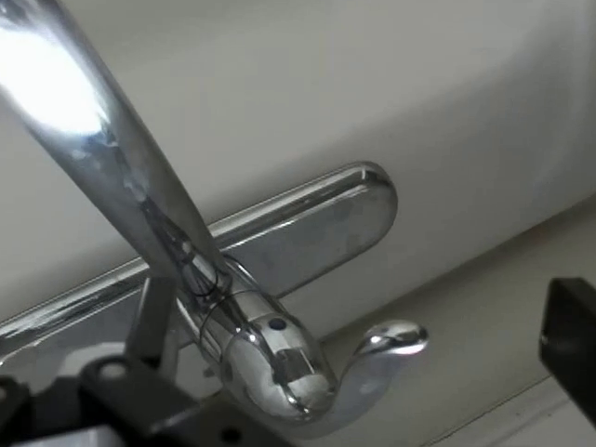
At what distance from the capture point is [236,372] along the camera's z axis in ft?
0.997

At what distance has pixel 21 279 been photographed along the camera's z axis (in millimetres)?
337

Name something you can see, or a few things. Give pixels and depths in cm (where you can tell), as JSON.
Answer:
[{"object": "lever handle", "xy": [375, 365]}, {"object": "spout", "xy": [34, 80], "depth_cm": 16.7}]

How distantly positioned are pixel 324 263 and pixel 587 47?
219 millimetres

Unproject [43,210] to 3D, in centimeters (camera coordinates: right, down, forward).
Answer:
(-14.1, -0.7, 36.5)

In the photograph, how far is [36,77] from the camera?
167mm

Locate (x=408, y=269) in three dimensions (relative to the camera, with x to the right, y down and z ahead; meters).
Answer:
(0.068, 0.029, 0.436)

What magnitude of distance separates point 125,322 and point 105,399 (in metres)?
0.255

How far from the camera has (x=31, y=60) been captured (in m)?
0.163

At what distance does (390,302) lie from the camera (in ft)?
1.466

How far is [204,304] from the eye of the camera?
1.040ft

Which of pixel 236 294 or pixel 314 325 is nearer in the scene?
pixel 236 294

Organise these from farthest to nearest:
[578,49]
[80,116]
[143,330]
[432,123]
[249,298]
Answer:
[578,49], [432,123], [249,298], [80,116], [143,330]

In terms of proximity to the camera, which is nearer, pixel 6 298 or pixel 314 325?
pixel 6 298

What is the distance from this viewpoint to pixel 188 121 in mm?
423

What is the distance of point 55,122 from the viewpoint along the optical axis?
17.8 centimetres

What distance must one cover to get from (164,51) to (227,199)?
17.6 centimetres

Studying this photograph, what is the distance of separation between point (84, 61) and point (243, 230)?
7.70 inches
